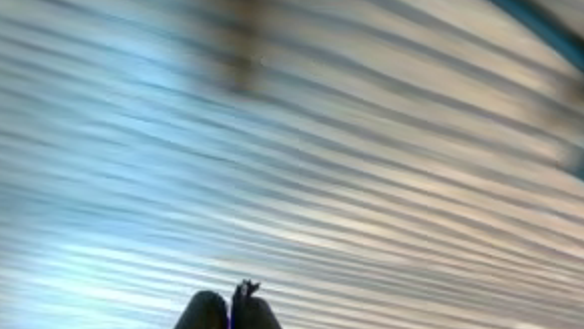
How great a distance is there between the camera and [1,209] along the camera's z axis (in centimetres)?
12.0

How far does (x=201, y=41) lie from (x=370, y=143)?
1.44 inches

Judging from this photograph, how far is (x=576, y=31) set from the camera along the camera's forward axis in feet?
0.34

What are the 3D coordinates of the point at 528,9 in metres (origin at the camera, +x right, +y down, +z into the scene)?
(0.035, -0.023, 0.099)

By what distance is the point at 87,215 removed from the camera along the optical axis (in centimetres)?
12.3

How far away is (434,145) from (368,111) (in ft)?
0.05

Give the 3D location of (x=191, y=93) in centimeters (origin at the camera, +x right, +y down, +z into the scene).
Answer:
(-1.6, -1.2, 10.4)

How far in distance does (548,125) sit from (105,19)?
78 millimetres

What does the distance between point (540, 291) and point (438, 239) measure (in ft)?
0.11

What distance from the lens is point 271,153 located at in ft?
0.38

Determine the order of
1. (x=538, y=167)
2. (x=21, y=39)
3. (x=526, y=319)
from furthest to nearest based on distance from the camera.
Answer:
(x=526, y=319), (x=538, y=167), (x=21, y=39)

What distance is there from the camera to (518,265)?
14.8 cm

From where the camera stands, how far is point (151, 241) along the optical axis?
0.429ft

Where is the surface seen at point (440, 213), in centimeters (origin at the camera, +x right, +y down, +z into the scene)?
(2.9, 0.9, 13.3)

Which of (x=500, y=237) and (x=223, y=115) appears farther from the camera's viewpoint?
(x=500, y=237)

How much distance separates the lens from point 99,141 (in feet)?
0.36

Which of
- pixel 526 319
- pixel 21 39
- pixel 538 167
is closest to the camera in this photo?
pixel 21 39

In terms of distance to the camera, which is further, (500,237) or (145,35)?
(500,237)

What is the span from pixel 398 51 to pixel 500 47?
0.02 meters

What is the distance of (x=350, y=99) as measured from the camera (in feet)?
0.36

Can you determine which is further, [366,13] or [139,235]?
[139,235]

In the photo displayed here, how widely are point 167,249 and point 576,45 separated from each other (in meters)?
0.08

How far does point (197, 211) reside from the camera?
0.12m
